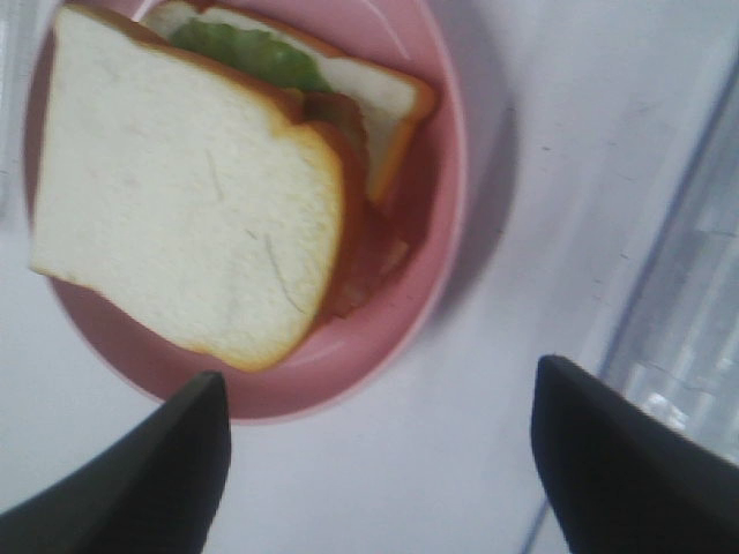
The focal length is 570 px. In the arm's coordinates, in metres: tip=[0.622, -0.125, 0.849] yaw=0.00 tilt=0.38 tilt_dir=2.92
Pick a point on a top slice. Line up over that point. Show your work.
Top slice: at (185, 178)
Spot straight below the gripper: (469, 263)
Error right in the image ≈ -0.092 m
Error up in the image ≈ 0.033 m
Image right, in the arm's axes = (cos(yaw), sin(yaw)) = (cos(0.00), sin(0.00)) = (1.000, 0.000)
Image up, in the arm's axes = (-sin(yaw), cos(yaw)) = (0.000, 1.000)
Move = error right × image right + error up × image up = -0.092 × (1.000, 0.000) + 0.033 × (0.000, 1.000) = (-0.092, 0.033) m
Target = tip + move = (0.622, -0.125) + (-0.092, 0.033) = (0.530, -0.092) m
Distance to move = √((-0.092)² + 0.033²) = 0.098 m
Already lined up (within 0.02 m)? 0.098 ≥ 0.02, so no
